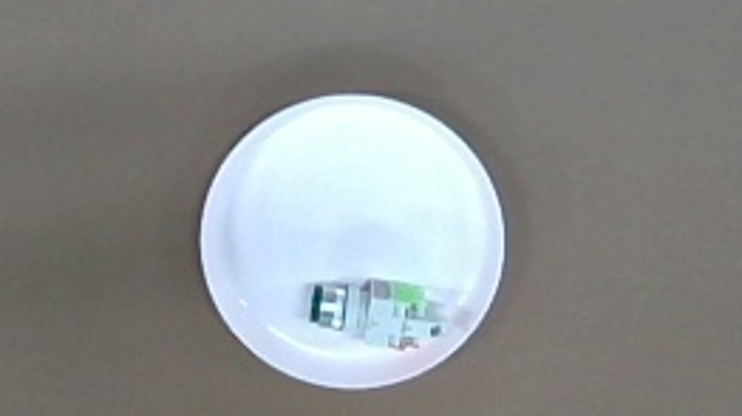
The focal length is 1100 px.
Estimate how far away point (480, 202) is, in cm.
66.8
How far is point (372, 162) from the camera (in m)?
0.67
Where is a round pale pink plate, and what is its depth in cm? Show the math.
Location: (287, 193)
Endpoints: (247, 135), (459, 347)
Span in pixels = √((459 − 247)² + (347 − 135)²) = 300 px
Real span ≈ 18.3 cm
Distance = focal length × real span / span in pixels = 1100 × 18.3 / 300 = 67.1 cm
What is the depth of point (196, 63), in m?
0.67
